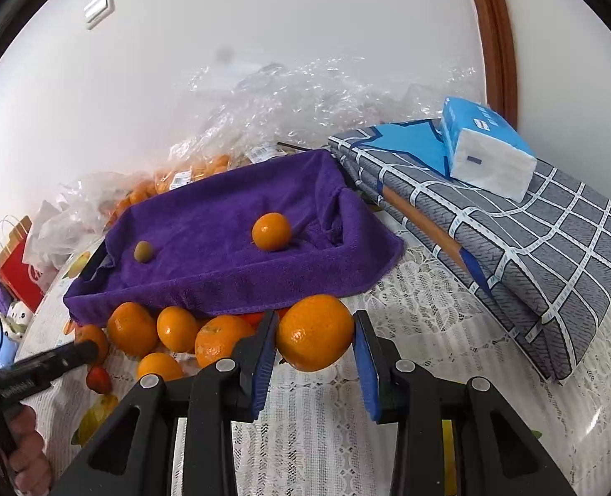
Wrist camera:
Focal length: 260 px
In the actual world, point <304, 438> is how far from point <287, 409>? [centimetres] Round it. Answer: It comes to 2 centimetres.
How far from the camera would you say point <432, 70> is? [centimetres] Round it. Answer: Depth: 37 centimetres.
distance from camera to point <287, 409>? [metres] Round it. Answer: Roughly 0.12 metres from the viewpoint.
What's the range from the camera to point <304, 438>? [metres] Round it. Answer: Its depth is about 0.11 metres.
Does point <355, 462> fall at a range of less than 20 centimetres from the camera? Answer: Yes
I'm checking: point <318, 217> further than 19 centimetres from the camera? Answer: Yes
